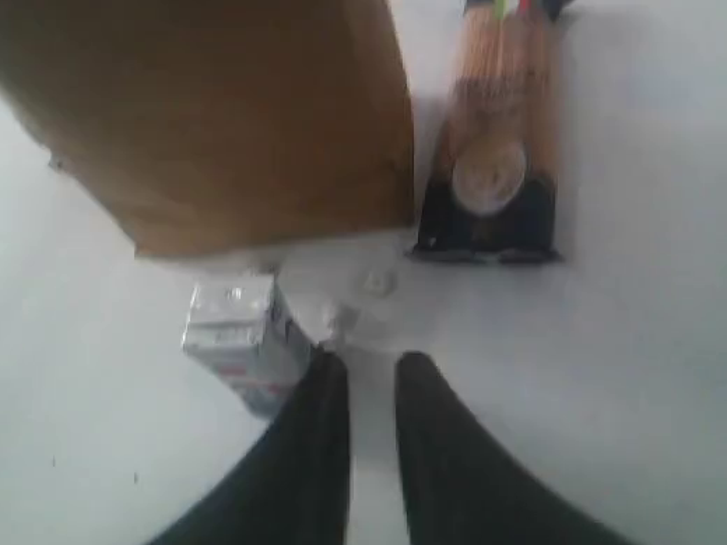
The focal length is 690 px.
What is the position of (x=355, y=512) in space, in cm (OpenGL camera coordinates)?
(-0.4, -13.1, -39.2)

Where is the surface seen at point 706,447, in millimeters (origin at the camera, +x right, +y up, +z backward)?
(180, -91, -375)

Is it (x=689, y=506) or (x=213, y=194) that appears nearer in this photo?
(x=689, y=506)

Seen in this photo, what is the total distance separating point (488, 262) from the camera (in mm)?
446

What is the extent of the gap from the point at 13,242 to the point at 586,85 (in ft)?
1.515

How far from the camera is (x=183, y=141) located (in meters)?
0.388

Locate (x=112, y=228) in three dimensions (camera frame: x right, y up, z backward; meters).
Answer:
(-0.194, 0.034, -0.533)

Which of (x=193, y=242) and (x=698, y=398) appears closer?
(x=698, y=398)

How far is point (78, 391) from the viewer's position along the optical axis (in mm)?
463

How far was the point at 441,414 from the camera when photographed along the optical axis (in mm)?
95

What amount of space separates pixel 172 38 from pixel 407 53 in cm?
29.8

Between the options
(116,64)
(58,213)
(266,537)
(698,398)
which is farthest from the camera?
(58,213)

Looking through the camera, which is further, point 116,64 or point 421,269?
point 421,269

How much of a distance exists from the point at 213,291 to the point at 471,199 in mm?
183

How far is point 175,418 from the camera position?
44.0cm

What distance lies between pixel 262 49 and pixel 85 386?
0.263 meters

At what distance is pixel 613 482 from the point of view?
1.230ft

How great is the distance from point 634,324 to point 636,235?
0.064 m

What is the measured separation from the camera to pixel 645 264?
17.09 inches

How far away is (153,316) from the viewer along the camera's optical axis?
0.482m

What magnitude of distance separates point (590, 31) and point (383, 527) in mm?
410

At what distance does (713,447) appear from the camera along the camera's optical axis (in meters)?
0.374

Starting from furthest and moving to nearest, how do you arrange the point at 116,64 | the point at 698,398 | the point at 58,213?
the point at 58,213 > the point at 698,398 > the point at 116,64
